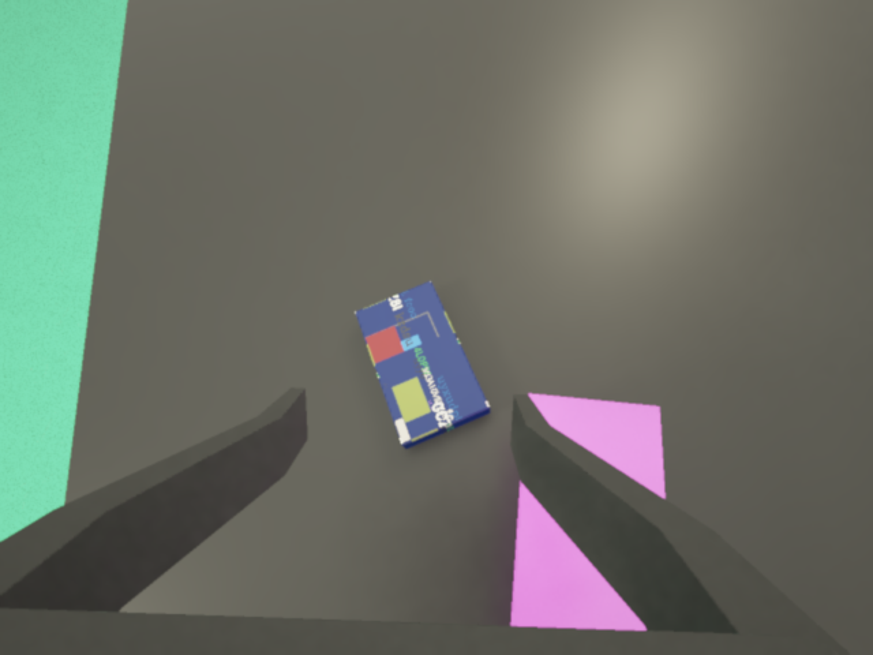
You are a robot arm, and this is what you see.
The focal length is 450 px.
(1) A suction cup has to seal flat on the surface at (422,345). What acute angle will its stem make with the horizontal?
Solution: 90 deg
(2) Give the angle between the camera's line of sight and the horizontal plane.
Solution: 63 deg
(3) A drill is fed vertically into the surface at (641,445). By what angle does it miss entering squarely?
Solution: 0 deg
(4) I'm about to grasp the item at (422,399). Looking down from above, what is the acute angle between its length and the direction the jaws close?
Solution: 67 deg
